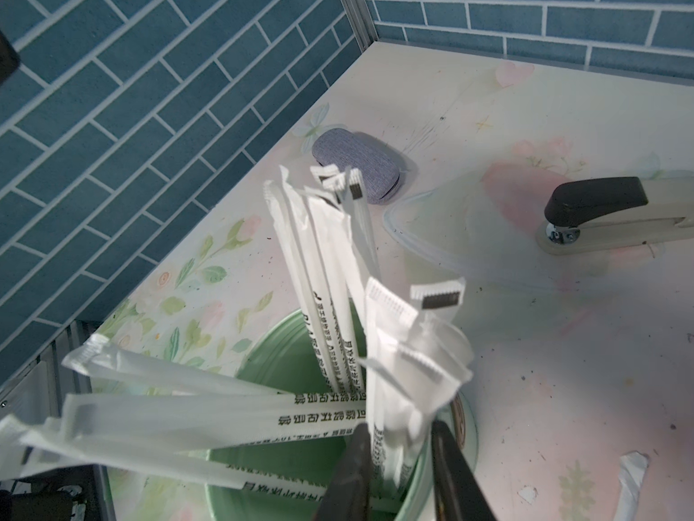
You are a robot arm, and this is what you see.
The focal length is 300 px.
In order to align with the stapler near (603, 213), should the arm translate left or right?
Horizontally, the stapler near (603, 213) is offset from the gripper to the right.
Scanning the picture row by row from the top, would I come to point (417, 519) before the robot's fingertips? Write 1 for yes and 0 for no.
0.
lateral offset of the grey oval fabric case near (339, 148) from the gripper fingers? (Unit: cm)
Seen from the wrist camera, the grey oval fabric case near (339, 148) is offset from the fingertips by 7.6cm left.
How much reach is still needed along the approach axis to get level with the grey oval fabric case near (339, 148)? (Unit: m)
Along the gripper's pointing direction, the grey oval fabric case near (339, 148) lies ahead of the fingertips by 0.370m.
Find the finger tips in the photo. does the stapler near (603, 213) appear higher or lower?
In the photo, the stapler near (603, 213) appears higher than the finger tips.
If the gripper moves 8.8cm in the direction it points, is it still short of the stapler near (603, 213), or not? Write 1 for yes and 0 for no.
1
